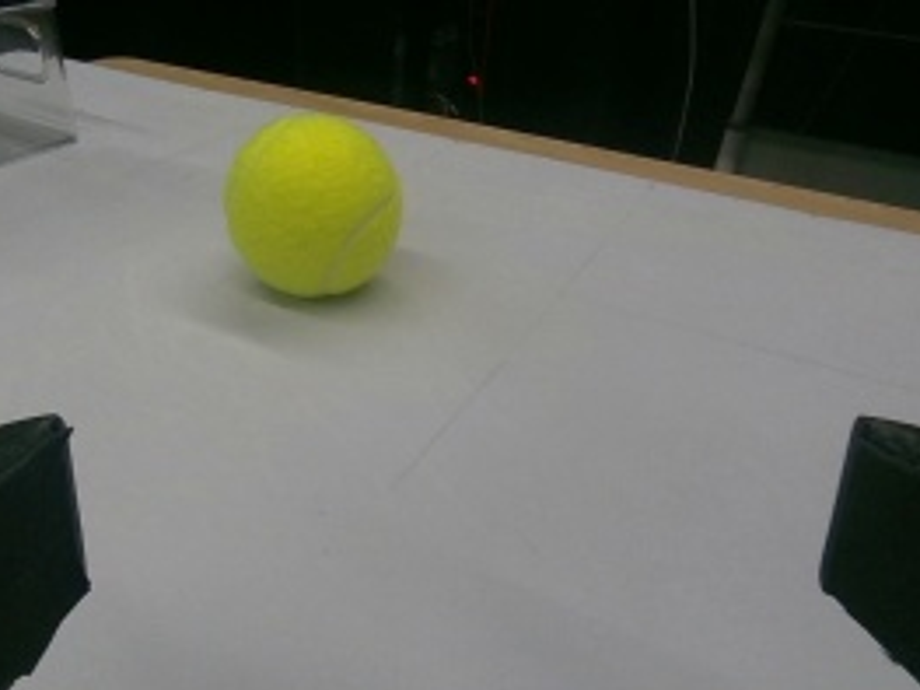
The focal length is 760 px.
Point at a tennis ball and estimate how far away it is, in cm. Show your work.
Pixel: (313, 201)
Edges: (313, 113), (313, 295)
Span in pixels = 295 - 113 = 182 px
True span: about 6.3 cm
Distance = focal length * true span / span in pixels = 760 * 6.3 / 182 = 26.3 cm
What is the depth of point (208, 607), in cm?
17.8
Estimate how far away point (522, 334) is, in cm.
27.9
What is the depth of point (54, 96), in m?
0.418
